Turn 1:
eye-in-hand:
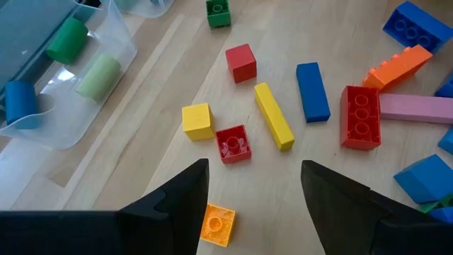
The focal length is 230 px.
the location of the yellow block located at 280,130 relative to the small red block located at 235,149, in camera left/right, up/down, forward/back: 4.6 cm right, 2.0 cm up and 0.3 cm back
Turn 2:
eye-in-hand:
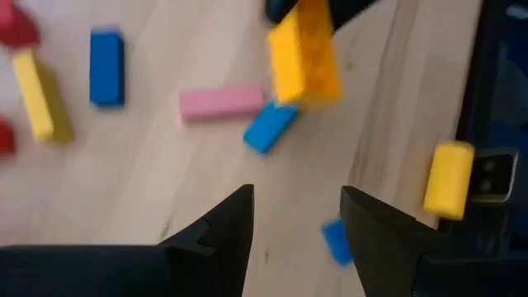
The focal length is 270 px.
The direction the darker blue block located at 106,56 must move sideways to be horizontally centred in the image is right.
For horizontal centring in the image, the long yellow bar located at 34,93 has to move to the right.
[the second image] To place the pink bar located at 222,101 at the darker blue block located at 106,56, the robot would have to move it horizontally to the left in the image.
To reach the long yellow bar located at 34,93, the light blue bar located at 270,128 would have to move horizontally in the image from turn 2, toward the left.
